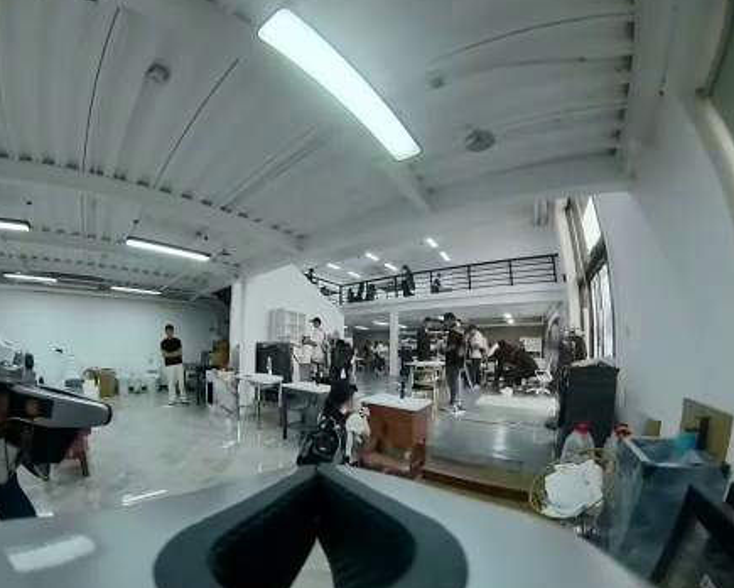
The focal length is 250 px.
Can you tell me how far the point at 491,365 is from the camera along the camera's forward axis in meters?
5.915

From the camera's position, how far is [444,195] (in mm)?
2579

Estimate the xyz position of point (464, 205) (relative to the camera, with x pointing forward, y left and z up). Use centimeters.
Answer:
(246.9, -95.6, 86.7)

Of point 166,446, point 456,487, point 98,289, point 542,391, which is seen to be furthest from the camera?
point 542,391

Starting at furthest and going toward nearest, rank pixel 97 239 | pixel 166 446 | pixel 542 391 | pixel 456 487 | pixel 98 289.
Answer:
pixel 542 391, pixel 98 289, pixel 97 239, pixel 166 446, pixel 456 487

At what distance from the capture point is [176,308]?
4.777 metres

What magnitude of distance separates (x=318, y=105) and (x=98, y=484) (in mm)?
3534

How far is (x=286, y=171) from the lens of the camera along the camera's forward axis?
86.86 inches

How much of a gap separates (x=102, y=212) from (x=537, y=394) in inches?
320.13

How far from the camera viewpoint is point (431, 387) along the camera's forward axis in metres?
3.564

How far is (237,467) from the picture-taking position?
1.992 metres

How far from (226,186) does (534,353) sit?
22.039 ft

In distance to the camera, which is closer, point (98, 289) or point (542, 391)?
point (98, 289)

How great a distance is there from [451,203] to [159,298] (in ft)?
20.057

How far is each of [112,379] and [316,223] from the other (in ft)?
18.561

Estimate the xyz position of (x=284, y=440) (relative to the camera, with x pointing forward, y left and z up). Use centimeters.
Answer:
(287.6, 105.1, -192.5)

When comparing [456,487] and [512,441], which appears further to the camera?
[512,441]

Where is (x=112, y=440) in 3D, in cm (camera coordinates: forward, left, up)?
(185.9, 316.2, -174.8)

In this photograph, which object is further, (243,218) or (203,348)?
(203,348)

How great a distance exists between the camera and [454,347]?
406.1 centimetres

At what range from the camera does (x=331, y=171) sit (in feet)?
7.490

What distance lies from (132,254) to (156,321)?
8.099ft

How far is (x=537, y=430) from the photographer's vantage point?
109.39 inches
